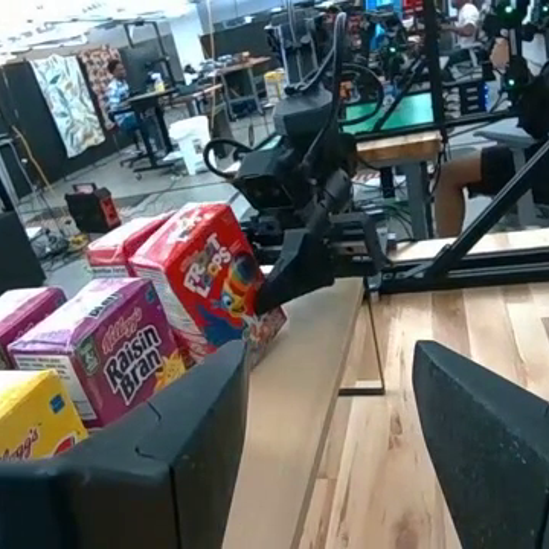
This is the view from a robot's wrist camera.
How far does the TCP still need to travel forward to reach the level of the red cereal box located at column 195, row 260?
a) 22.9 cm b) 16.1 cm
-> a
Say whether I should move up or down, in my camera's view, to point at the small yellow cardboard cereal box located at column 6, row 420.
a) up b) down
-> b
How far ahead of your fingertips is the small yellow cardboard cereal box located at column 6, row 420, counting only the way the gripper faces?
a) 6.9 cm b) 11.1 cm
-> a
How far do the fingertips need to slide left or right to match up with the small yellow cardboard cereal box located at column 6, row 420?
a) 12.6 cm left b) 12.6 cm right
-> a
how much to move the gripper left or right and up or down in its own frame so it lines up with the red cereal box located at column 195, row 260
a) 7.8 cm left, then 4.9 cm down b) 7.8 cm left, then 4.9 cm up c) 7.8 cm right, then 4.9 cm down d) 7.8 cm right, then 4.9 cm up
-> a
